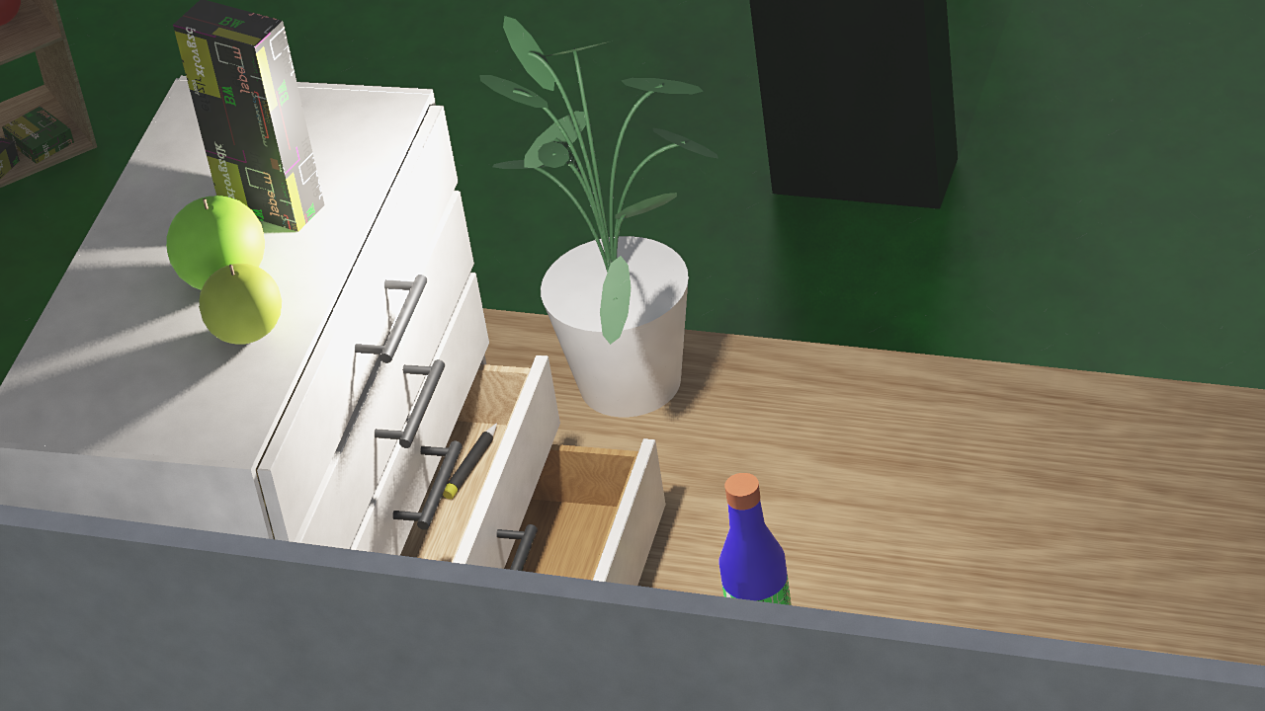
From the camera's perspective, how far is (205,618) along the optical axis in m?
2.530

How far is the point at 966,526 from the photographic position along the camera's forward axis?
3247 mm

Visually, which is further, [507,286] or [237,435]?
[507,286]

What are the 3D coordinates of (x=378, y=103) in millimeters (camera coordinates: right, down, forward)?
(-229, -227, 3037)

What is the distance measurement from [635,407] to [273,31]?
2.489 feet

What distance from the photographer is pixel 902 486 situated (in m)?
3.300

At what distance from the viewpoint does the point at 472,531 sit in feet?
9.976

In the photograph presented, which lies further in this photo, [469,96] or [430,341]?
[469,96]

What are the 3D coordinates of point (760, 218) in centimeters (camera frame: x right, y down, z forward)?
(17.8, -19.1, 470.9)

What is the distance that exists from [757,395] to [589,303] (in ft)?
0.671

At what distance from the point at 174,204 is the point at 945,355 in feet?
5.576

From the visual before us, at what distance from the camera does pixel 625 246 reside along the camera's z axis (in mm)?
3420

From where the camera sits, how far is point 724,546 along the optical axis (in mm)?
3038

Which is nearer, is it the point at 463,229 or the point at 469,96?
the point at 463,229

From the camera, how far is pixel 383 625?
97.41 inches

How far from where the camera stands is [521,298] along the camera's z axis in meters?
4.640

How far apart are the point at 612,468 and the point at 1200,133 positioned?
172.0 cm
